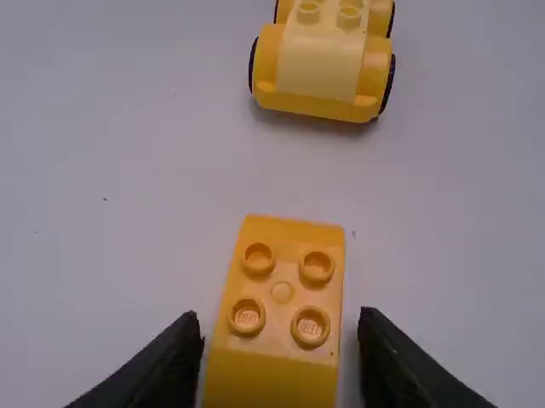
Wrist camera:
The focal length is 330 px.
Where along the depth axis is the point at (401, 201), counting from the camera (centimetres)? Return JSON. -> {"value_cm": 13.1}
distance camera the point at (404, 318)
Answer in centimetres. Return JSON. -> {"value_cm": 10.6}
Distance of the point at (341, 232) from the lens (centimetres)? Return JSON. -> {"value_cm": 9.6}
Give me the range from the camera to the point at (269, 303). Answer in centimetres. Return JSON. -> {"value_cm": 8.4}
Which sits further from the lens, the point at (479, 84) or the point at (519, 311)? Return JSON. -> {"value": "point at (479, 84)"}
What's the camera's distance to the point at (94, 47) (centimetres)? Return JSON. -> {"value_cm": 18.4}
